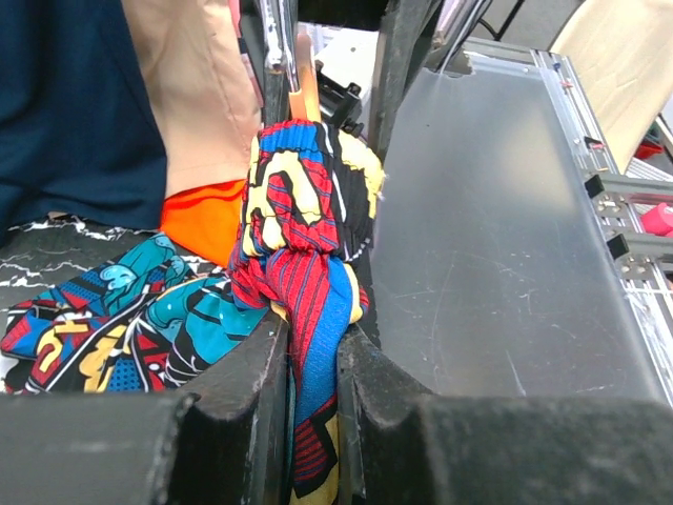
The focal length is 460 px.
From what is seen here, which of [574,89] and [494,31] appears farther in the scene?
[494,31]

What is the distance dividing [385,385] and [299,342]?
32 mm

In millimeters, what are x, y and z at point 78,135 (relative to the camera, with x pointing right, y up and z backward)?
(-254, 115, -435)

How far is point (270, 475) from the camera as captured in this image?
0.244 ft

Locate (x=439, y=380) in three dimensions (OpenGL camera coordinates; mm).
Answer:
(115, -144, -516)

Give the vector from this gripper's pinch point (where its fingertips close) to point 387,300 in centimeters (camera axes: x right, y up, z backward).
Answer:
(6.9, -3.8, -39.4)

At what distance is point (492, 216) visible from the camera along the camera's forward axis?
25.80 inches

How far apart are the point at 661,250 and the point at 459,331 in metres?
0.383

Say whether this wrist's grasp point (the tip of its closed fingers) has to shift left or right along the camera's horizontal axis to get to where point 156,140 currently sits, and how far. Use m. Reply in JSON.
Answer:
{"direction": "left", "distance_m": 0.178}

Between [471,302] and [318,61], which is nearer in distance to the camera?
[318,61]

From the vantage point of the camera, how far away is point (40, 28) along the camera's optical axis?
0.347 m

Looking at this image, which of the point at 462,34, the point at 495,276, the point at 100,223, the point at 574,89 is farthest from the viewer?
the point at 574,89

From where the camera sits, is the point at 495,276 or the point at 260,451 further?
the point at 495,276

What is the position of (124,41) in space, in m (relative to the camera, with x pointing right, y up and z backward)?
(-0.179, 0.178, -0.374)

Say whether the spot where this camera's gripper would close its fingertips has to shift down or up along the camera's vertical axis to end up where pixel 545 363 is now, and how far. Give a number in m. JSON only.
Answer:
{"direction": "down", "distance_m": 0.118}

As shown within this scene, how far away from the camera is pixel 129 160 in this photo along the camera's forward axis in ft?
1.527

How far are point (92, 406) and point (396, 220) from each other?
0.581 metres

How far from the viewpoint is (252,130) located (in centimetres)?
50.4

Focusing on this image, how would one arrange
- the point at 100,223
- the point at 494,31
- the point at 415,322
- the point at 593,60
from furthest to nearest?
1. the point at 494,31
2. the point at 593,60
3. the point at 415,322
4. the point at 100,223

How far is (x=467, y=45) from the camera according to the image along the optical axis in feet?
2.711

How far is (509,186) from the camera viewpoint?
0.694m

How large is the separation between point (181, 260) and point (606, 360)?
0.547 metres

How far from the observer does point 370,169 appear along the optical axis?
14.0cm

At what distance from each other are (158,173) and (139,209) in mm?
45

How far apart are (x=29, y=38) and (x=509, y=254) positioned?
0.584 metres

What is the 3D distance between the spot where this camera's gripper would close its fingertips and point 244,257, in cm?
3.2

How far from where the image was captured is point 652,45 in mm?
1117
